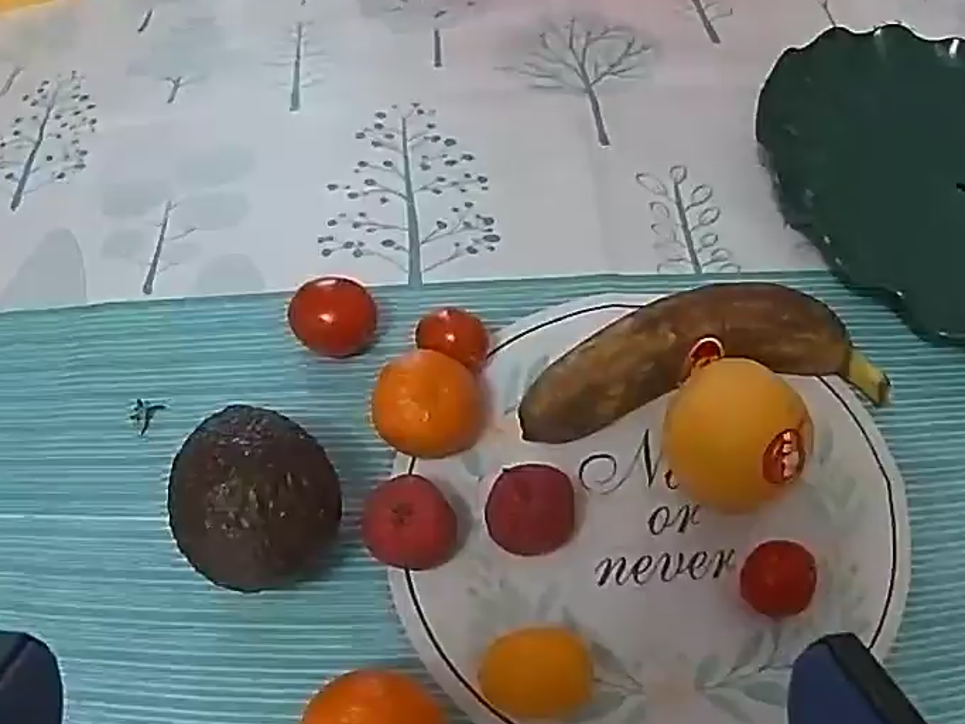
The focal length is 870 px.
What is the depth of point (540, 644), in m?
0.27
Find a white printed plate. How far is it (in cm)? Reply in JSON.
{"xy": [667, 638], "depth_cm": 29.0}
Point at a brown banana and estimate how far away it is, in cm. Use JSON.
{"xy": [684, 348], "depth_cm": 32.1}
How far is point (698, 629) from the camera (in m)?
0.29
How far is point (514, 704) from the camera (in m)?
0.27
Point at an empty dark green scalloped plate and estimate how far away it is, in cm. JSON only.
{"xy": [962, 195], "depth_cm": 38.0}
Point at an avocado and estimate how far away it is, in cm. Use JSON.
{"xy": [252, 494], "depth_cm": 27.4}
